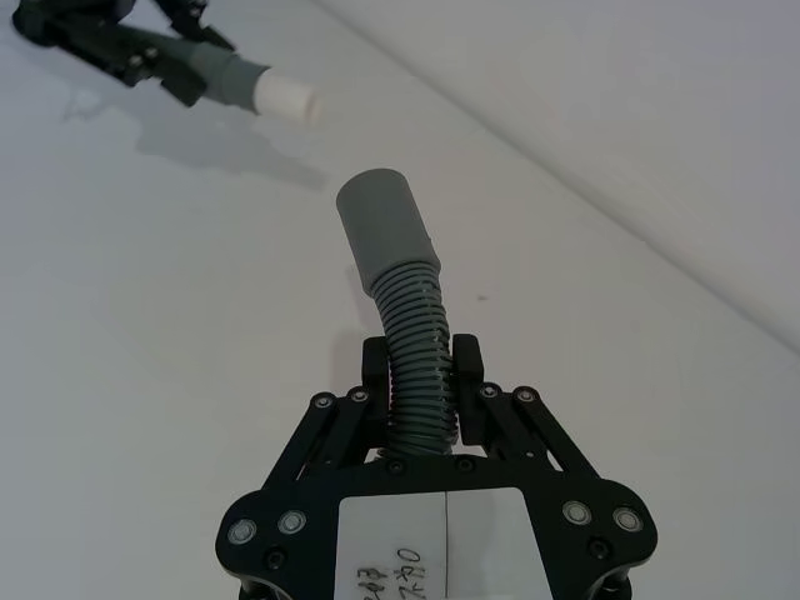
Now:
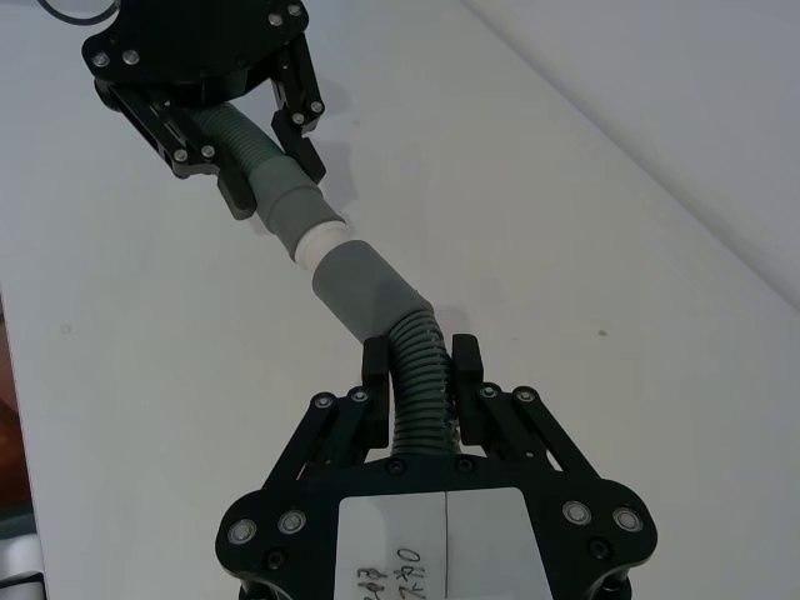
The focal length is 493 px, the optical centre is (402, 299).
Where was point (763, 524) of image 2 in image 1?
[612, 439]
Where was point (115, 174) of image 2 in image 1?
out of view
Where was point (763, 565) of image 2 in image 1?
[616, 475]
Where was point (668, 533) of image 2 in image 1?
hidden
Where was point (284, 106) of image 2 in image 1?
moved
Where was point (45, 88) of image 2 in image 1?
out of view
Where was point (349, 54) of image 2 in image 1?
hidden
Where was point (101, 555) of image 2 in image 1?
out of view
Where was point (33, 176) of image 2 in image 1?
out of view
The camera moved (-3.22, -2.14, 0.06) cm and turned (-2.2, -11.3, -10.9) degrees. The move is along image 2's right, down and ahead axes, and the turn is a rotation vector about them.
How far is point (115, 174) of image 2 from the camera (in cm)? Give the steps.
Same point in image 1: out of view, so can't triangulate
Depth ≈ 34.4 cm
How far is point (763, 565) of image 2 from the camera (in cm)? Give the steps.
Same point in image 1: (616, 475)
Lens distortion: small
With the camera's turn undone = (616, 475) rotated by (2.2, 11.3, 10.9) degrees = (698, 522)
Parallax in x = 698 - 763 = -65 px
Pixels from centre = 698 - 402 = 296 px
Depth = (focal length × move right - pixels from centre × move ahead) / parallax = (493 × (-3.22) - 296 × 0.06) / (-65) = (-1587.46 - 17.76) / (-65) = -1605.22 / (-65) = 24.7 cm
